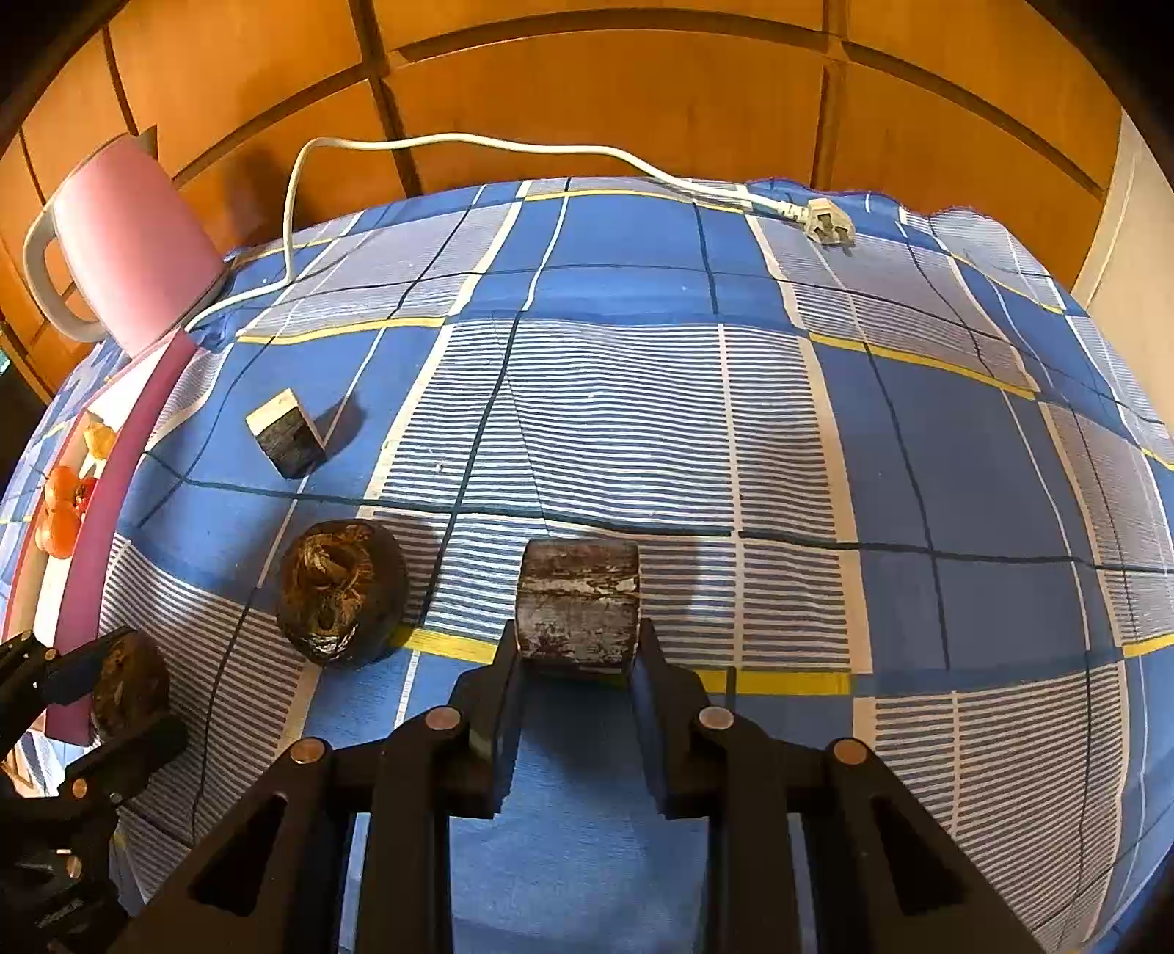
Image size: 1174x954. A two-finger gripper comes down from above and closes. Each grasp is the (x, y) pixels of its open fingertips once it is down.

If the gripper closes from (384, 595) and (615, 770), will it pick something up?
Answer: No

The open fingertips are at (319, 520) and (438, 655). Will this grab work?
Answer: Yes

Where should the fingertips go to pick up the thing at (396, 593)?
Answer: [[299, 688], [411, 509]]

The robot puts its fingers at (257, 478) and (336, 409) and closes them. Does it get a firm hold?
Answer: Yes

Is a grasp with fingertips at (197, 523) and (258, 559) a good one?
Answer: No

